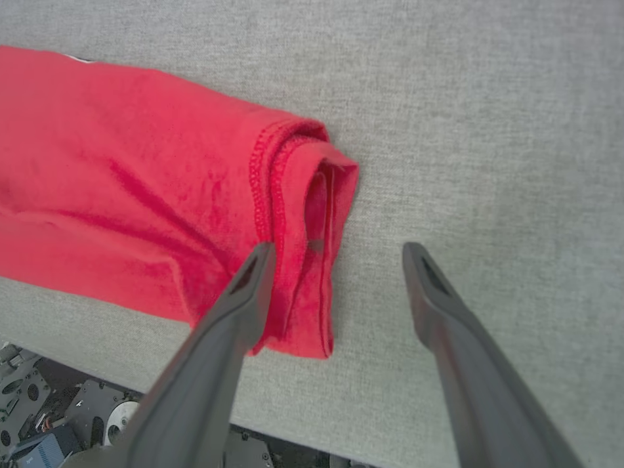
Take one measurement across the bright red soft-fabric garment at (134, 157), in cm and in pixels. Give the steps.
Physical span ≈ 12.5 cm
Edge pixels: (94, 297), (160, 72)
Span in pixels = √((160 − 94)² + (297 − 72)²) = 234 px
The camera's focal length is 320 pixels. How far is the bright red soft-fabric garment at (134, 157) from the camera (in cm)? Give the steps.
Depth = focal length × physical span ÷ span in pixels = 320 × 12.5 ÷ 234 = 17.1 cm
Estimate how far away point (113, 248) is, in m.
0.159
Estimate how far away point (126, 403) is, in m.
0.419
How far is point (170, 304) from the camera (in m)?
0.158
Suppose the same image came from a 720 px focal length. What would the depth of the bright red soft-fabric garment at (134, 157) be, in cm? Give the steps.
Depth = focal length × physical span ÷ span in pixels = 720 × 12.5 ÷ 234 = 38.5 cm
